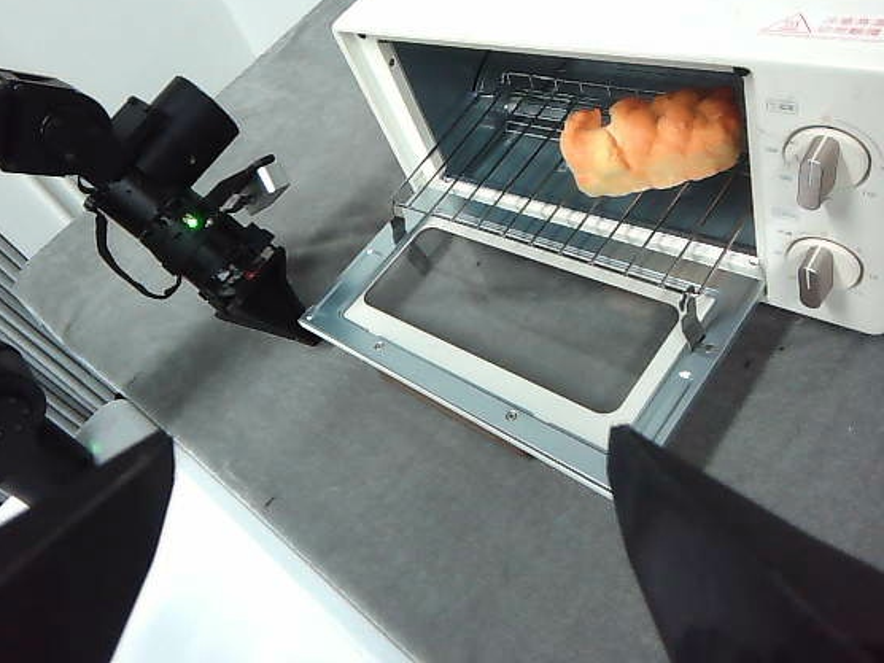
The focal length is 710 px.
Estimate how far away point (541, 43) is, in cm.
39.4
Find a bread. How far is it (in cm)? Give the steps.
Pixel: (670, 139)
Opposite edges: (645, 99), (659, 187)
Apparent size = √((659 - 645)² + (187 - 99)²) = 89 px
Actual size ≈ 5.5 cm
Distance from the camera = focal length · actual size / apparent size = 710 · 5.5 / 89 = 43.9 cm
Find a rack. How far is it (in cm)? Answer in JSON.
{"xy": [638, 232], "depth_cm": 48.5}
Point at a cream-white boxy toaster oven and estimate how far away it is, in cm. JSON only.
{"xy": [557, 314], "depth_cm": 52.9}
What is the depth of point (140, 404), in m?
0.638
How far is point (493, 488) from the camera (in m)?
0.458
